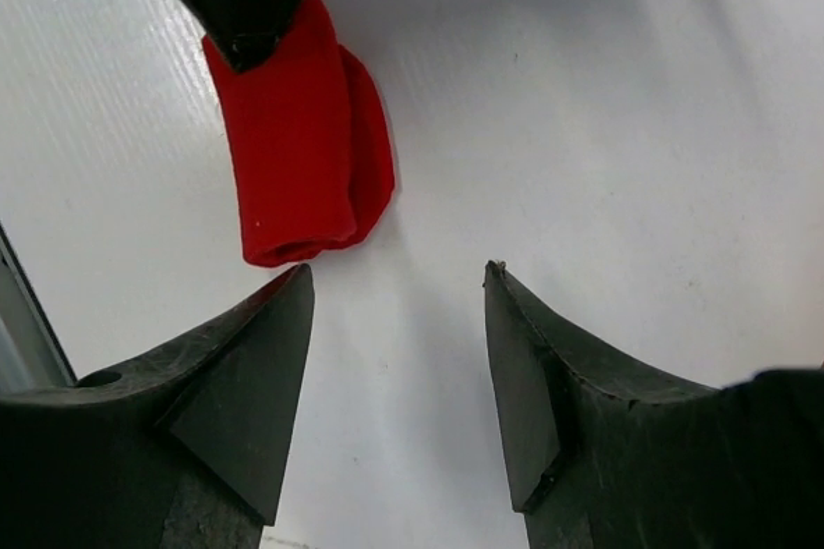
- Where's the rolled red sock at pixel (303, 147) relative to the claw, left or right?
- From what I can see, left.
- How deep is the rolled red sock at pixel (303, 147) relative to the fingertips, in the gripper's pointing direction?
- Close to 0.052 m.
